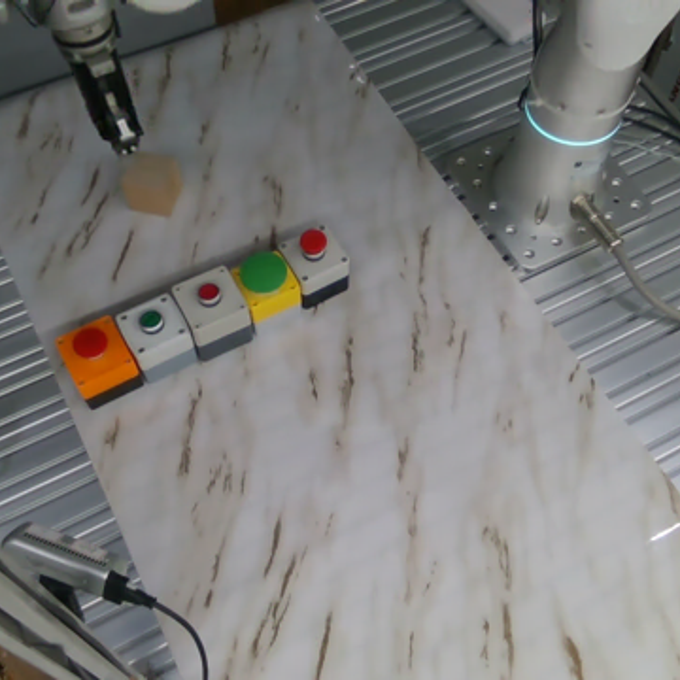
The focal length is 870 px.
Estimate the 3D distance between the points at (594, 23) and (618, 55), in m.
0.064
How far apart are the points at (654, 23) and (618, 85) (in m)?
0.094
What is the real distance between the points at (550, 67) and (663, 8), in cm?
14.7
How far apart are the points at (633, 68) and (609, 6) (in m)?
0.121
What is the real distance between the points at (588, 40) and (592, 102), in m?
0.097
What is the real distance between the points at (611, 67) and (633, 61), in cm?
2.8
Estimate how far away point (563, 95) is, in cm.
103.3
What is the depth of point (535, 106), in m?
1.085
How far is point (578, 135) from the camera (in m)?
1.077
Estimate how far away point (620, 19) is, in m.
0.916
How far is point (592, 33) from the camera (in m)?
0.934
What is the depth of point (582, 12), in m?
0.913
